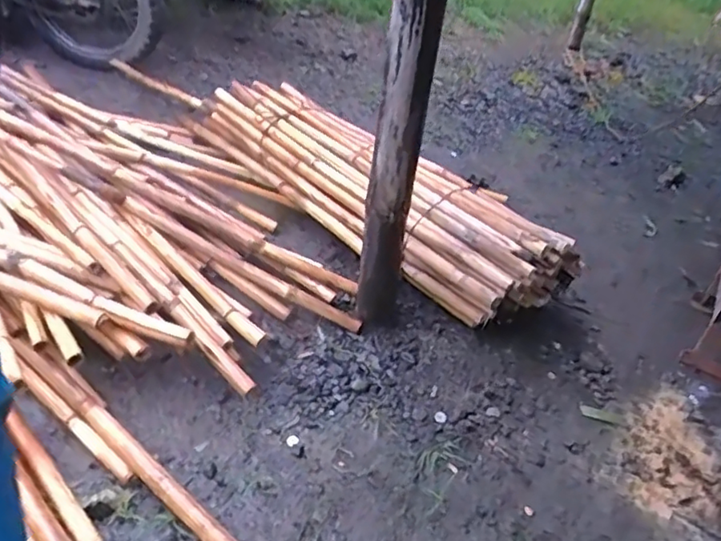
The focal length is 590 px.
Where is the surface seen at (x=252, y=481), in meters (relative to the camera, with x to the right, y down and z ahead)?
(-0.190, 0.371, 1.039)

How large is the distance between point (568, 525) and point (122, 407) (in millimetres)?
851

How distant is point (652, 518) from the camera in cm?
108.1

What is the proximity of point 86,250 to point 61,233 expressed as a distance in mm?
75

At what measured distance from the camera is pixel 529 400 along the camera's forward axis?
126.0 centimetres

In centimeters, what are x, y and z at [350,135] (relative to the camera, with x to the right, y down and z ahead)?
(-2.8, -37.1, 162.5)

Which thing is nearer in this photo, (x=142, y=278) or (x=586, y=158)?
(x=142, y=278)

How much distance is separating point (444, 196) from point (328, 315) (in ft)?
1.31

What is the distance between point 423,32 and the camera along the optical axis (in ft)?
3.25

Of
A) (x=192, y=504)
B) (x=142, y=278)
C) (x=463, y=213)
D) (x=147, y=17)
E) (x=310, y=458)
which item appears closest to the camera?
(x=192, y=504)

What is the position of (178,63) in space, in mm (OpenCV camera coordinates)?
(-759, -862, 2461)

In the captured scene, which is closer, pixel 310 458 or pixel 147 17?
pixel 310 458

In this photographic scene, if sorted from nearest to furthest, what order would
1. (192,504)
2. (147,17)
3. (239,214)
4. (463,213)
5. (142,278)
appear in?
(192,504) < (142,278) < (463,213) < (239,214) < (147,17)

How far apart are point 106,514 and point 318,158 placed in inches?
37.60

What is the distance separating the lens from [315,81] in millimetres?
2594

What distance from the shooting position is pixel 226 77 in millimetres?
2453

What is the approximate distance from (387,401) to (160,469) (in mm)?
450

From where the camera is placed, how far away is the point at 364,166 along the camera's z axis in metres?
1.50

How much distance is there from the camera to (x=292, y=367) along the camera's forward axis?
4.144 feet

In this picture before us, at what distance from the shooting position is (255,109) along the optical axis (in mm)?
1715

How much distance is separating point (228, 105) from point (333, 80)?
945mm

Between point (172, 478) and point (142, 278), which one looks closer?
point (172, 478)

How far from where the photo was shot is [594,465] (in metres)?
1.16
